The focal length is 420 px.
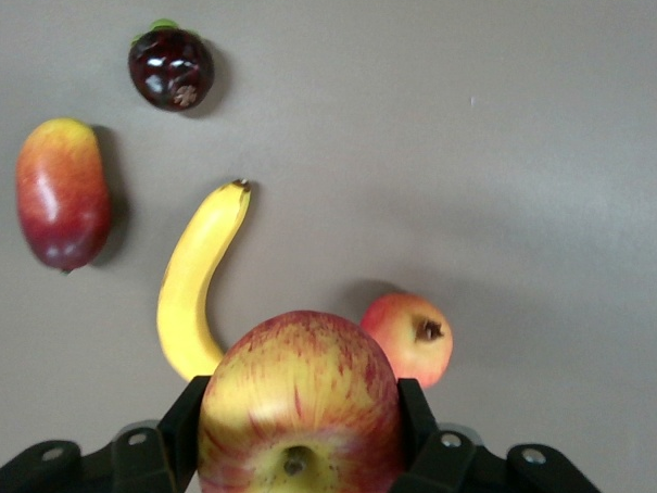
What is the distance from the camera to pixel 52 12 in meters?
0.34

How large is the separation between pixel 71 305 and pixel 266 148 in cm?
23.6

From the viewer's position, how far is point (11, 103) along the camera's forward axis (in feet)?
1.17

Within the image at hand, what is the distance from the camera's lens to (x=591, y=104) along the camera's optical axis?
1.109 ft

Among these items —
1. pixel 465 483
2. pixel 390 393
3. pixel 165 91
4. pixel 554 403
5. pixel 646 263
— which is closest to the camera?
pixel 465 483

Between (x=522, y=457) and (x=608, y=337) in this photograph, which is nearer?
(x=522, y=457)

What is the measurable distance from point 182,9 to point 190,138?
10.1 cm

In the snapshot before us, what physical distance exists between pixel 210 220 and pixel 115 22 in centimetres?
18.0

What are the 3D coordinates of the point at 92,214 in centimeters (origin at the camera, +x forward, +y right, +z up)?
(33.0, -18.5, 2.5)

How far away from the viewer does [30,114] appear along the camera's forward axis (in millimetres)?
357

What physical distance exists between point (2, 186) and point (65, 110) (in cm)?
9.1

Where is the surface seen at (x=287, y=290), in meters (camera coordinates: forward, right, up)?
(0.379, -0.037, -0.040)

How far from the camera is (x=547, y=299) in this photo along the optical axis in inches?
14.58

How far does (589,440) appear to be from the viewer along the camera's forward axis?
1.296 feet

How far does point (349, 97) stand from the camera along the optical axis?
13.57 inches

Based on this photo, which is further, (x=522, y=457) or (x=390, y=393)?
(x=390, y=393)

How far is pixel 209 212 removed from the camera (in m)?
0.33

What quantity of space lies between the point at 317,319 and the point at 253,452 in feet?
0.15

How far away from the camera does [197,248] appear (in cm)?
33.7

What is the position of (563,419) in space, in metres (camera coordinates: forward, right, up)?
(0.392, 0.222, -0.164)

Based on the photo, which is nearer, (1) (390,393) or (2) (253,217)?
(1) (390,393)

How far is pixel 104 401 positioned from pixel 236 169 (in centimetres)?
26.3

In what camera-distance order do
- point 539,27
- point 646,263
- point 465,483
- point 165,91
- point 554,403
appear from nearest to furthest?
point 465,483 < point 165,91 < point 539,27 < point 646,263 < point 554,403
